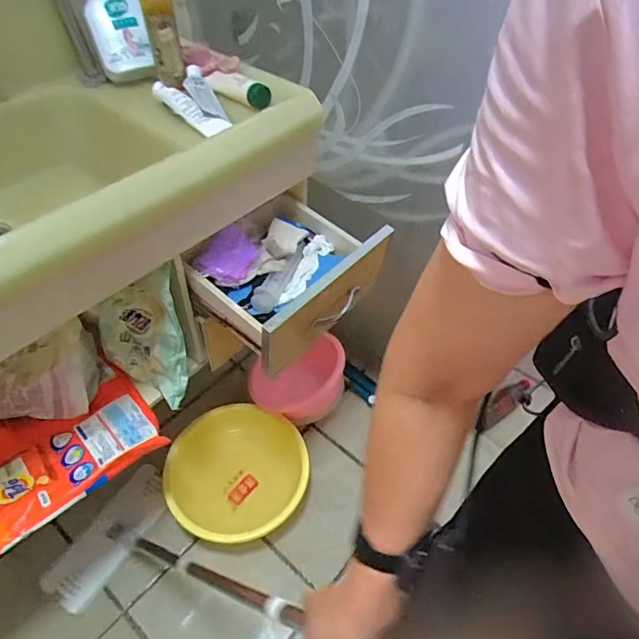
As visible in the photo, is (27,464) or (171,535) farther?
(171,535)

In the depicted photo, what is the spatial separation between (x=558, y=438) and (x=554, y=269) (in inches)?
11.16

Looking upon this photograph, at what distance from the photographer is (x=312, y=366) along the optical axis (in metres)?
1.212

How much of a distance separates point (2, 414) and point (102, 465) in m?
0.231

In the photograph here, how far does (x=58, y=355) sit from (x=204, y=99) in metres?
0.526

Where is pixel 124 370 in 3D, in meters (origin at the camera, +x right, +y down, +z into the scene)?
(-0.384, 0.100, 0.933)

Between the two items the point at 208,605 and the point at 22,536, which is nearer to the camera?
the point at 22,536

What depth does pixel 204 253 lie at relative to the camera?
2.688 feet

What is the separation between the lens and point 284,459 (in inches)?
46.99

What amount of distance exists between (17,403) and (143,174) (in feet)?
1.731

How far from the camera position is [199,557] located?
104.1 cm

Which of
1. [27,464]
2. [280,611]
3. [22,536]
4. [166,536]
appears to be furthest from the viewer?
[166,536]

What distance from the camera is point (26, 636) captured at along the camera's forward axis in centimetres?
92.9

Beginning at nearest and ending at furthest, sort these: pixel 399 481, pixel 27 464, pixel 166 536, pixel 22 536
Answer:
pixel 399 481
pixel 22 536
pixel 27 464
pixel 166 536

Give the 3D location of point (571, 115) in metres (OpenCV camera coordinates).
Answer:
(0.084, -0.068, 0.158)

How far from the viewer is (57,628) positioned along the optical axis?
0.941 m

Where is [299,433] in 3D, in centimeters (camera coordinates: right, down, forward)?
(-5.0, 29.2, 121.3)

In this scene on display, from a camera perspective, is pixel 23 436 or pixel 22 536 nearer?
pixel 22 536

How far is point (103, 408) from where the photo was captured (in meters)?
0.882

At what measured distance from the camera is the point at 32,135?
78.7 centimetres

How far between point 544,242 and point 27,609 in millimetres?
1201

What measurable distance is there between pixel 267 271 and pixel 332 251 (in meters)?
0.157

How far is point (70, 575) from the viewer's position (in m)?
1.020
